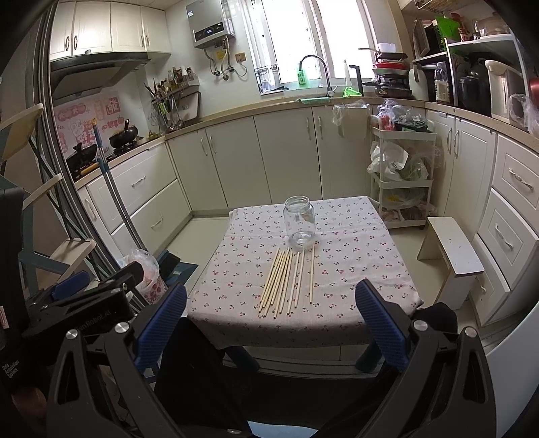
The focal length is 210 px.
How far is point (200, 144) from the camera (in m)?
1.38
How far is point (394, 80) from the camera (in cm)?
93.7
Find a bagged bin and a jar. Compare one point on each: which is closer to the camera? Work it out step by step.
Bagged bin: at (152, 288), depth ≈ 80.4 cm
Jar: at (298, 213), depth ≈ 53.3 cm
Compare the depths: 53.3 < 80.4
Closer: jar
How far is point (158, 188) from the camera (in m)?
1.37
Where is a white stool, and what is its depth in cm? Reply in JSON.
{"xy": [446, 242], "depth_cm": 63.8}
